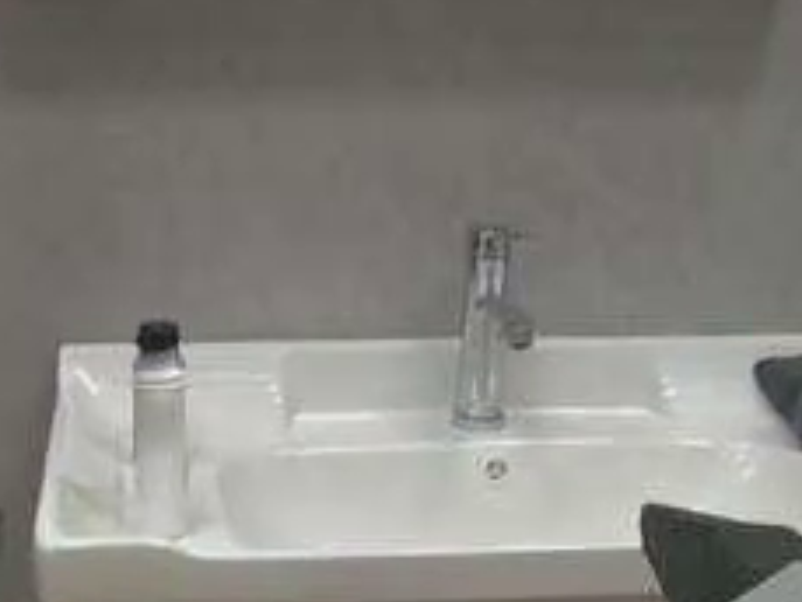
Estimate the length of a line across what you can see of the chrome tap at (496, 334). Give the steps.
Physical span ≈ 19.1 cm
Opposite edges: (487, 428), (508, 229)
Span in pixels = sqrt((508 - 487)^2 + (428 - 229)^2) = 200 px
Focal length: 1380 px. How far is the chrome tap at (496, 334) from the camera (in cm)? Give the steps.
Distance from the camera = focal length * physical span / span in pixels = 1380 * 19.1 / 200 = 131.8 cm
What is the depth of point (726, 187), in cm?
135.8
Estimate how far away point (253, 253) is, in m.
1.321
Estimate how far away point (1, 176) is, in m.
1.287
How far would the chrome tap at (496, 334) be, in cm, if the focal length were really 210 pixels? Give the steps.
Distance from the camera = focal length * physical span / span in pixels = 210 * 19.1 / 200 = 20.1 cm
